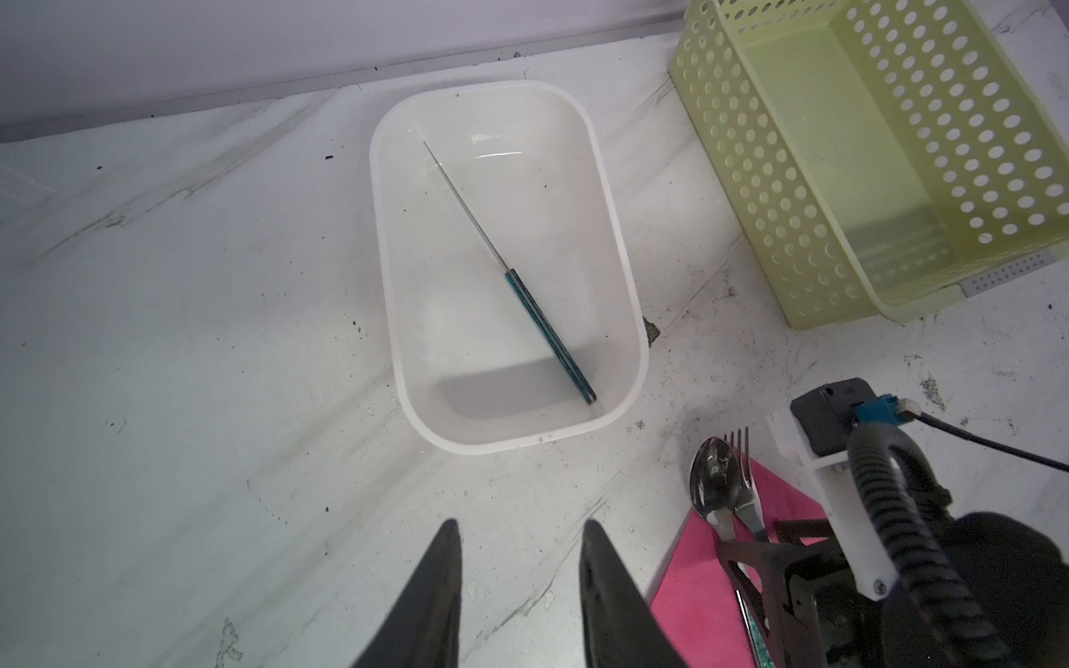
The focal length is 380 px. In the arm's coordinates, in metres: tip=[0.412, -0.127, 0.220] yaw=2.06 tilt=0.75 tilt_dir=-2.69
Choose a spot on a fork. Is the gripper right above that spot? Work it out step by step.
Fork: pixel (748, 506)
Going straight down, the gripper lands at: (512, 479)
Offset right in the picture ≈ 0.176 m
Offset up in the picture ≈ -0.019 m
Picture right, in the arm's axes = (cos(yaw), sin(yaw)) = (cos(2.06), sin(2.06)) = (-0.470, 0.883)
Picture up, in the arm's axes = (-sin(yaw), cos(yaw)) = (-0.883, -0.470)
Move = offset right * picture right + offset up * picture up = 0.176 * (-0.470, 0.883) + (-0.019) * (-0.883, -0.470) = (-0.066, 0.164) m
New position = tip + move = (0.412, -0.127) + (-0.066, 0.164) = (0.346, 0.037) m
Length of the move = sqrt((-0.066)^2 + 0.164^2) = 0.177 m
Lined up (within 0.02 m)? 0.177 >= 0.02, so no
